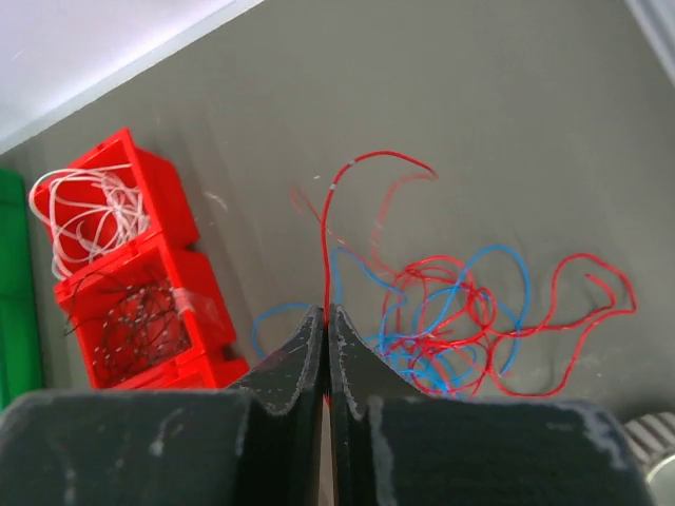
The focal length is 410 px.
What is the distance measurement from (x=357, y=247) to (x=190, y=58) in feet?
1.034

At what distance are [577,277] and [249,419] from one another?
0.379 meters

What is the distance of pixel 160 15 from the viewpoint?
0.486m

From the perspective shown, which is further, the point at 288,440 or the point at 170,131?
the point at 170,131

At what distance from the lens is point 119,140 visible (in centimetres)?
41.0

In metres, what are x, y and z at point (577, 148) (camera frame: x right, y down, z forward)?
(0.211, -0.095, 0.359)

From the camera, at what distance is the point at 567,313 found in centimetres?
34.7

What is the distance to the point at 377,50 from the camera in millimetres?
425

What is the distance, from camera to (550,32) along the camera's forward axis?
37.8 centimetres

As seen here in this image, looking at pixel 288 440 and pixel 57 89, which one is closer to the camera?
pixel 288 440

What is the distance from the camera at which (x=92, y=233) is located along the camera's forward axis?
1.641ft

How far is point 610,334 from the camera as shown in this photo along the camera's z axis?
33.6cm

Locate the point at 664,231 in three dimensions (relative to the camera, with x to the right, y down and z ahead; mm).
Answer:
(267, -20, 333)

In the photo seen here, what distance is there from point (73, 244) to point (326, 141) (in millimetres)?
321

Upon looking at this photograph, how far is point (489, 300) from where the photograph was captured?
36.6cm

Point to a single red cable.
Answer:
[325,253]

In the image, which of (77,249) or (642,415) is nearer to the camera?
(642,415)

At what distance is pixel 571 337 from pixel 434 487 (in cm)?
37.1
